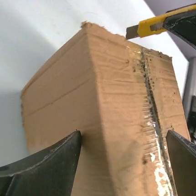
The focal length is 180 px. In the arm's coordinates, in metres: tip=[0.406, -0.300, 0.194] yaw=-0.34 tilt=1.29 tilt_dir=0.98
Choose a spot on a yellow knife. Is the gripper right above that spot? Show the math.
Yellow knife: at (160, 22)
Going straight down, the gripper lands at: (121, 134)
Gap right in the image ≈ 0.056 m
Gap up in the image ≈ 0.153 m
Image right, in the arm's axes = (cos(yaw), sin(yaw)) = (cos(-0.34), sin(-0.34)) = (0.943, -0.333)
Image up, in the arm's axes = (-sin(yaw), cos(yaw)) = (0.333, 0.943)
Move = gap right × image right + gap up × image up = 0.056 × (0.943, -0.333) + 0.153 × (0.333, 0.943) = (0.104, 0.126) m
Target = tip + move = (0.406, -0.300) + (0.104, 0.126) = (0.510, -0.174) m
Distance to move = √(0.104² + 0.126²) = 0.163 m
Lined up (within 0.02 m)? 0.163 ≥ 0.02, so no
